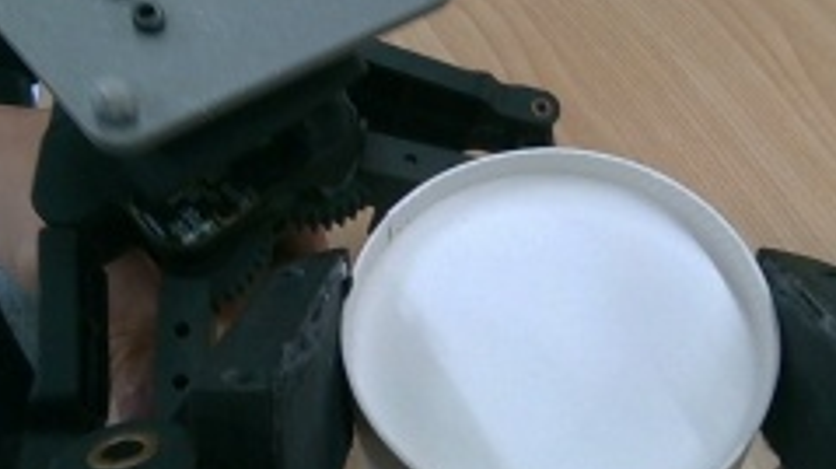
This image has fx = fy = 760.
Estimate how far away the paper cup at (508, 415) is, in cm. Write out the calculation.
Physical size ≈ 4.4 cm
Edges: (366, 419), (765, 410)
Apparent size = √((765 − 366)² + (419 − 410)²) = 399 px
Distance from the camera = focal length × physical size / apparent size = 760 × 4.4 / 399 = 8.4 cm
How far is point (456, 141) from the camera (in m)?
0.19
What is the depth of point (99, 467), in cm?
6.6
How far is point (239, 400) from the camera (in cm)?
6.8
